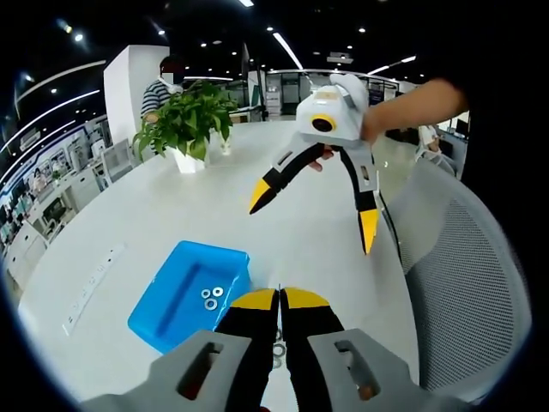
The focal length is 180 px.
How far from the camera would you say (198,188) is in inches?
20.54

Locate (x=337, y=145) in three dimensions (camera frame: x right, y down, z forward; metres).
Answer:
(0.075, -0.077, 0.212)

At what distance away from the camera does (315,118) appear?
172mm

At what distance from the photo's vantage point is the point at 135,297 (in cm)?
20.9

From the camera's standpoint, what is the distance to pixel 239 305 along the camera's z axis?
0.082 metres

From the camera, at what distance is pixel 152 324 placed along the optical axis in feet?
0.540

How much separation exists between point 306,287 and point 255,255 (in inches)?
4.08

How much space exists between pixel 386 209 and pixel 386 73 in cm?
645.8

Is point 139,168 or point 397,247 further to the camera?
point 139,168

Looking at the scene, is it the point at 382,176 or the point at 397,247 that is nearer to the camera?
the point at 397,247

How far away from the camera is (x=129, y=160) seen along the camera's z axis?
1751mm

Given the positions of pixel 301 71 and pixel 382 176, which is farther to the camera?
pixel 301 71

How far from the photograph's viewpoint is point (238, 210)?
0.411 meters

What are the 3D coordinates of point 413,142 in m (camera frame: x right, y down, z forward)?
(3.842, -1.827, 3.838)

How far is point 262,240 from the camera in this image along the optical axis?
0.329 m

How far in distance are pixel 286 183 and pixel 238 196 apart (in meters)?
0.249

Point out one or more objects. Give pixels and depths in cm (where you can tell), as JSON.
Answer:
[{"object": "mesh chair", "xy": [467, 283]}, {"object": "container", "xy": [162, 313], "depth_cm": 18.9}]

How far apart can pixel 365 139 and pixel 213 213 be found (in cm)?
35.0
